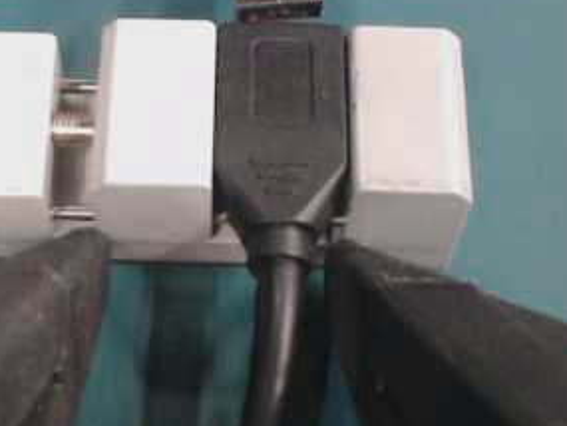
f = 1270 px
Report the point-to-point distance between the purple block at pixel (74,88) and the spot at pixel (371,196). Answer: Can't see any purple block
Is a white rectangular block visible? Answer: Yes
